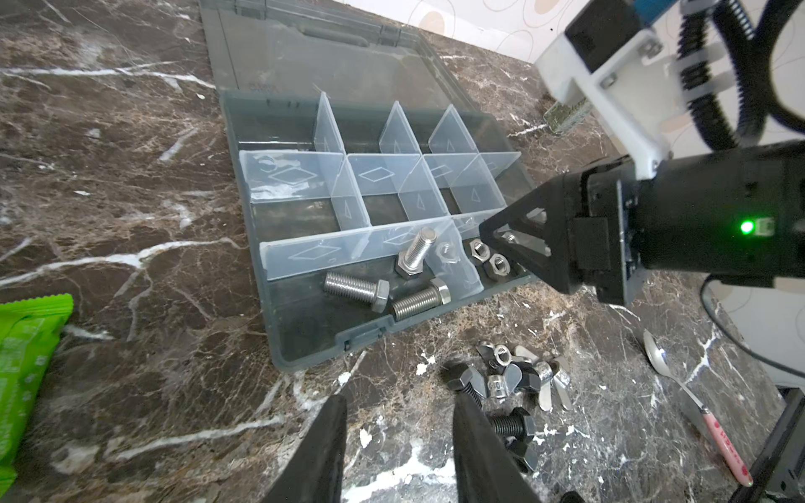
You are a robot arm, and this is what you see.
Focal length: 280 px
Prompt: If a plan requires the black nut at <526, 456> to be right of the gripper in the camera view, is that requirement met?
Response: Yes.

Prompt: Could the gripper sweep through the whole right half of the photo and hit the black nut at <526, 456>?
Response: Yes.

